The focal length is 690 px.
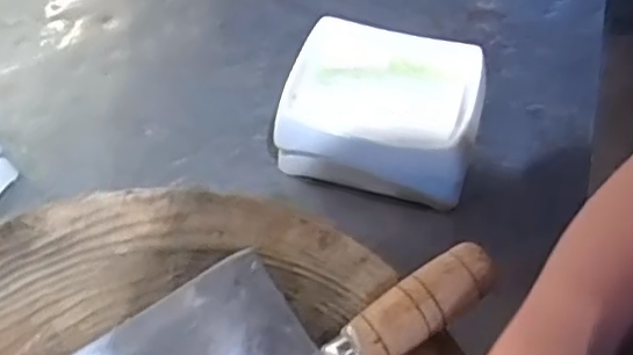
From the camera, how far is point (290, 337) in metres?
0.386

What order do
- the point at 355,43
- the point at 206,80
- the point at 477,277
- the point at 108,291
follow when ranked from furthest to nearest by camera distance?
1. the point at 206,80
2. the point at 355,43
3. the point at 108,291
4. the point at 477,277

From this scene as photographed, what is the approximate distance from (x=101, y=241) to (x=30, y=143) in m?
0.230

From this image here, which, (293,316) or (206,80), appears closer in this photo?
(293,316)

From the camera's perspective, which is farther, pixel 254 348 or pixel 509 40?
pixel 509 40

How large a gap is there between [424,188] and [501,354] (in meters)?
0.263

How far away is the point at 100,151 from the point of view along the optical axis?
62.1 cm

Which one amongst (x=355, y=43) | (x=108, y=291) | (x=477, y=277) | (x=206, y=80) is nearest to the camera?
(x=477, y=277)

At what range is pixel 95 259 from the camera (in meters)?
0.435

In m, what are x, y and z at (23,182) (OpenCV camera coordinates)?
(-0.245, 0.003, 0.607)

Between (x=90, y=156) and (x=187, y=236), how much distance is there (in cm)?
22.3

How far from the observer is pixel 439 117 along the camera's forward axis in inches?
21.70

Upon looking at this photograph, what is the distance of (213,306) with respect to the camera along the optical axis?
0.397m

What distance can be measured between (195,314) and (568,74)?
0.421 m

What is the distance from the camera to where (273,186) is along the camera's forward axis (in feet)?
1.939

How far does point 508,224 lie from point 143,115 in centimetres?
33.6

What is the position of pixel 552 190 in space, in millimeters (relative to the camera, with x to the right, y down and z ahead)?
(198, 11, 564)

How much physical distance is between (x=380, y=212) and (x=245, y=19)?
0.255 metres

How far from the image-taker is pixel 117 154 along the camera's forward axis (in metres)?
0.617

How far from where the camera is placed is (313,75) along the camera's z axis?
22.64 inches

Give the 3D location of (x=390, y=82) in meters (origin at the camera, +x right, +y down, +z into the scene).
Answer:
(0.063, -0.080, 0.575)

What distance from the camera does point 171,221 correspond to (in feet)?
1.455

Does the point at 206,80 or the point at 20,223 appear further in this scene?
the point at 206,80
